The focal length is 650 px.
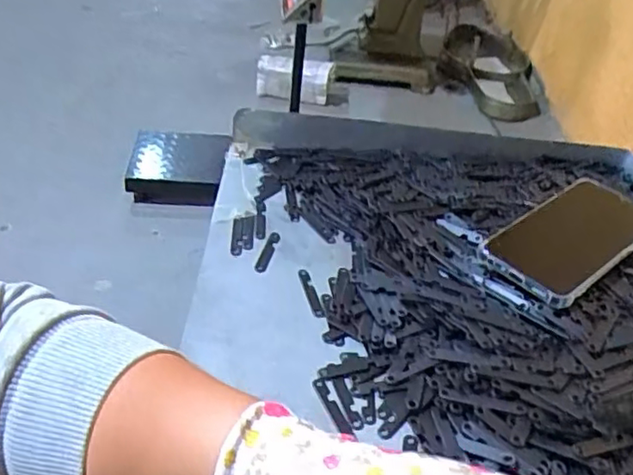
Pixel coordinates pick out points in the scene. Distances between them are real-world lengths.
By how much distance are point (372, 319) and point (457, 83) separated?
7.886 ft

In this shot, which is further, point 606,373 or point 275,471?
point 606,373

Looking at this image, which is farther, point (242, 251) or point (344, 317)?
point (242, 251)

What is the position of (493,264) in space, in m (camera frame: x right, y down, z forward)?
(0.131, 0.020, 0.483)

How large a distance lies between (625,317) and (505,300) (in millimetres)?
82

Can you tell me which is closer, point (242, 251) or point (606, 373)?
point (606, 373)

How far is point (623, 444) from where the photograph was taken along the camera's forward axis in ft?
1.22

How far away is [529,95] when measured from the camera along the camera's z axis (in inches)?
105.68

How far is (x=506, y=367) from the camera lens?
41.5 cm

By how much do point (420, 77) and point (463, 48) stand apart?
293 mm

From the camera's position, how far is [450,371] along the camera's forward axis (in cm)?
41.6

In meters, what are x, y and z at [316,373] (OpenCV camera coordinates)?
(0.000, 0.088, 0.422)

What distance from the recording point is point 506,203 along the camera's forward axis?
55.2cm

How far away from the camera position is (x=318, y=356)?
0.43m

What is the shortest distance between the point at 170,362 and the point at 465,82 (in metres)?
2.59

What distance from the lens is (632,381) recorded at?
16.07 inches

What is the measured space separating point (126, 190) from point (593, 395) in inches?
65.12

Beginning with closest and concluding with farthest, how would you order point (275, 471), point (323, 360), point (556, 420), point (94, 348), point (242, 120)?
point (275, 471), point (94, 348), point (556, 420), point (323, 360), point (242, 120)

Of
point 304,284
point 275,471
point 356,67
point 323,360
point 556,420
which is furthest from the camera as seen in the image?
point 356,67

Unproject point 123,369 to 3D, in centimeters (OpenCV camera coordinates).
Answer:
(-8.6, 5.9, 28.7)

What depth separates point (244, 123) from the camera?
646 millimetres

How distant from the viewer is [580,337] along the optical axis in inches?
17.38

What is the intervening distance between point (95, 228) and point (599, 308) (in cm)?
163.4
